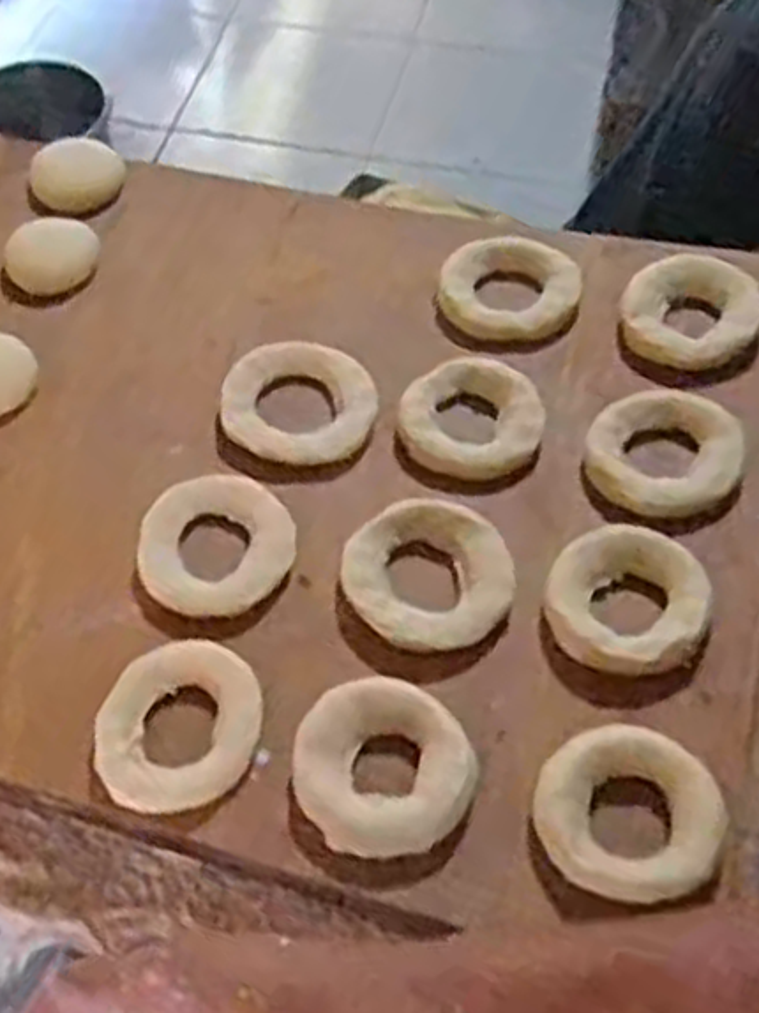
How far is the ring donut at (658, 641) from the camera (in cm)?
54.2
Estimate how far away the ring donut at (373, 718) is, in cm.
51.3
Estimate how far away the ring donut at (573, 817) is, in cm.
48.9
